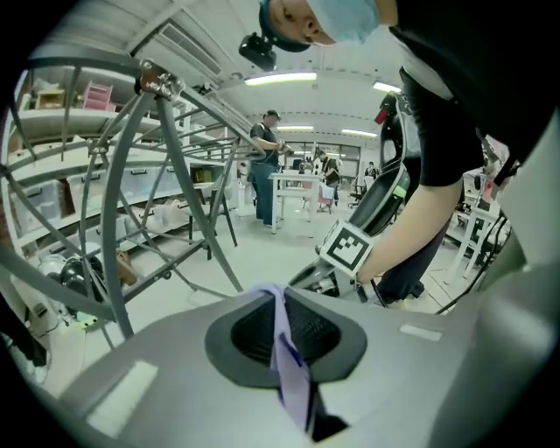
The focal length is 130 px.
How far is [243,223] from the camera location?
2116 mm

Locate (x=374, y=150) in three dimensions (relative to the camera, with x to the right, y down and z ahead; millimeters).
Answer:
(3824, -2958, 4185)

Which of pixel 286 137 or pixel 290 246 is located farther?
pixel 286 137

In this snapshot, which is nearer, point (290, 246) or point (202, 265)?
point (202, 265)

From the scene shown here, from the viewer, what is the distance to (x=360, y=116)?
2.923 metres

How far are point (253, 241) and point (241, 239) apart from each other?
0.172 m

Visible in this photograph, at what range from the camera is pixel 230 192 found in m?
1.206

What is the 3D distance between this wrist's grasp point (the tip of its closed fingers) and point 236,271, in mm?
1014

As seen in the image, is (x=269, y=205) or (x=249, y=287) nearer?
(x=249, y=287)

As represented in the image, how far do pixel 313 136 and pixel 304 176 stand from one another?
13.694 ft

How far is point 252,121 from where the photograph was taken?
376.1 cm

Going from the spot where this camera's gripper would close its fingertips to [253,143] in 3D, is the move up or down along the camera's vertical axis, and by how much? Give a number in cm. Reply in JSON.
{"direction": "up", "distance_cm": 39.0}

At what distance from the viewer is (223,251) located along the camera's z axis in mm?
1277

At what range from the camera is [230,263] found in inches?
43.25

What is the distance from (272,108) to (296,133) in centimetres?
149.6

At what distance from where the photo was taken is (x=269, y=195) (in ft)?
6.028

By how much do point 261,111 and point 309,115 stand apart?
1502 millimetres

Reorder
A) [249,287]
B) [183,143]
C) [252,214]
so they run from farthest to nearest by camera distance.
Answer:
[252,214]
[183,143]
[249,287]

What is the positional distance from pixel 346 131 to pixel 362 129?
56.1cm

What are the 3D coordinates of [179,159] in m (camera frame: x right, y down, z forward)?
(-0.174, -0.115, 0.190)

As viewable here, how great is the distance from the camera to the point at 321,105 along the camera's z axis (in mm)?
2765

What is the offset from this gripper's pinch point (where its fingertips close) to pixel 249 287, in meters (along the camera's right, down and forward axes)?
(-0.202, 0.386, 0.746)

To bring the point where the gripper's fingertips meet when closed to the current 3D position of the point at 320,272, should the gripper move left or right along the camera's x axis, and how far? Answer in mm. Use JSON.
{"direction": "right", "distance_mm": 69}

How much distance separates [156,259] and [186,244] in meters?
0.381

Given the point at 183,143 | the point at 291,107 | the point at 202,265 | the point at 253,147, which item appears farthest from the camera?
the point at 291,107

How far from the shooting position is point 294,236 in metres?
1.702

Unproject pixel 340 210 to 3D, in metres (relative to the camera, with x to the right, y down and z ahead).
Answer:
(1.700, -0.373, 3.375)
